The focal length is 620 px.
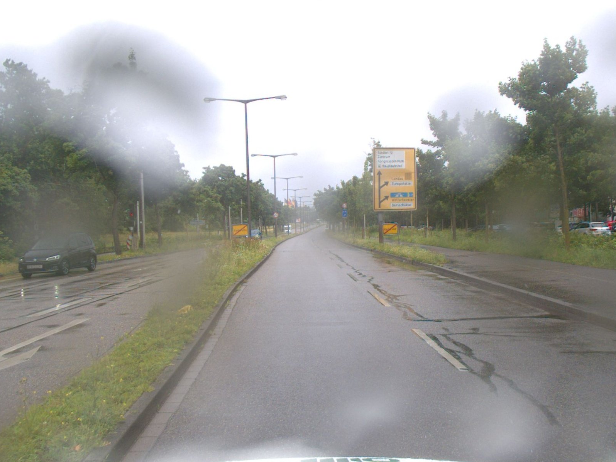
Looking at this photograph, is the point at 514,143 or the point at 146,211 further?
the point at 146,211

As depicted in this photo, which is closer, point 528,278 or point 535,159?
point 528,278

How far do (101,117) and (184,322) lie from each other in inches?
1388

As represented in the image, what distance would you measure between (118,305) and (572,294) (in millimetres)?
9157

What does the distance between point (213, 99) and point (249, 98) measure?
8.14 feet

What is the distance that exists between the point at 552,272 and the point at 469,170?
17.2m

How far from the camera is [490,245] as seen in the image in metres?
31.5

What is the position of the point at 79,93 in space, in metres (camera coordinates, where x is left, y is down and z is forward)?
(15.23, -8.69, 41.69)

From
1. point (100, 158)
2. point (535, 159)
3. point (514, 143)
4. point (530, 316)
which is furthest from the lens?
point (100, 158)

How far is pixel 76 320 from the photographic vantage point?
1085 centimetres

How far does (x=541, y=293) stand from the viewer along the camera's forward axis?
43.2ft

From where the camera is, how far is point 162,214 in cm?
6672

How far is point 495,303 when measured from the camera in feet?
39.9

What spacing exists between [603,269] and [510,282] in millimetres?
3567

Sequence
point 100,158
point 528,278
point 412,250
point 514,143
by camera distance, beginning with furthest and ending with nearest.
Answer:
point 100,158, point 412,250, point 514,143, point 528,278

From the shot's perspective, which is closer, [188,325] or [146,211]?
[188,325]

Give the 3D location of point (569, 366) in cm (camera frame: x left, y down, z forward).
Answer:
(-288, 142, 681)

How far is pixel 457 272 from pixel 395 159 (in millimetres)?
24527

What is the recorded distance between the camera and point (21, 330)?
392 inches

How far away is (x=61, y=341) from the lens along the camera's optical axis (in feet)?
29.1

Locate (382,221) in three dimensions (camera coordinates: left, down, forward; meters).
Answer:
(-4.67, -0.55, 38.81)

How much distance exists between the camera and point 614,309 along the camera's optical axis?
1025cm

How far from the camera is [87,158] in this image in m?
40.8
